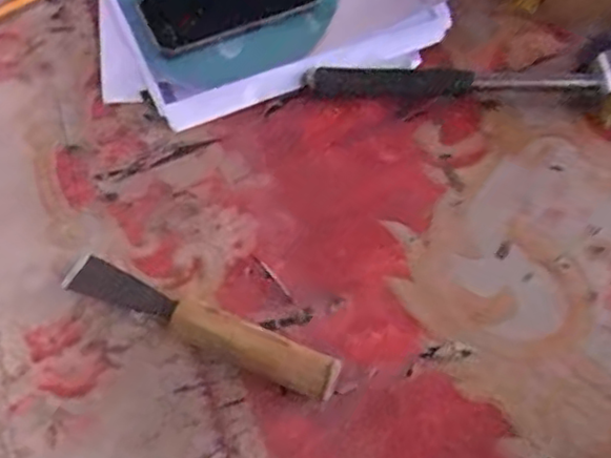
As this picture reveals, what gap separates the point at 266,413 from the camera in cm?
49.9

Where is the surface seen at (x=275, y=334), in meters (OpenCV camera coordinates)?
(-0.022, 0.076, 0.513)

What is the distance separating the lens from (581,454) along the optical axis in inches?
19.43

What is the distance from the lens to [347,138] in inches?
24.47

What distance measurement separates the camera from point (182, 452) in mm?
489

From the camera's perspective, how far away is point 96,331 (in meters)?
0.525

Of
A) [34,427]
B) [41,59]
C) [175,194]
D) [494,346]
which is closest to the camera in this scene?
[34,427]

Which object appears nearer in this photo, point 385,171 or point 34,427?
point 34,427

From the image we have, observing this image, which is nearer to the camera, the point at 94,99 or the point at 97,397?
the point at 97,397

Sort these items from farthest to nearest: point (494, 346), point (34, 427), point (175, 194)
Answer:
point (175, 194) > point (494, 346) > point (34, 427)

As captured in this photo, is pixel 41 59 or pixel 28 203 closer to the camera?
pixel 28 203

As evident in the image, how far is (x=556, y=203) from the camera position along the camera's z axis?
592 mm

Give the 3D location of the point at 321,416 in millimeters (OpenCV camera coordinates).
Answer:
(11, 131, 498)

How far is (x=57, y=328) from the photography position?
52.4cm

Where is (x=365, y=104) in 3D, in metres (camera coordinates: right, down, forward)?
(0.053, -0.111, 0.637)

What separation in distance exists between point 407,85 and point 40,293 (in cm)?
35.2

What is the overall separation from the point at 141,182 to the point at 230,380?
0.630ft

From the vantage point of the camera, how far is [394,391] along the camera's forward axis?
1.678ft

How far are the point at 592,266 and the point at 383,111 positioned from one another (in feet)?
0.705

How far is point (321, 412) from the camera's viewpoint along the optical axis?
0.499 m

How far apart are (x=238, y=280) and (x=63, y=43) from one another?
298mm

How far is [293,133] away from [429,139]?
11.7cm

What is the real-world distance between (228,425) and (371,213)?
204mm
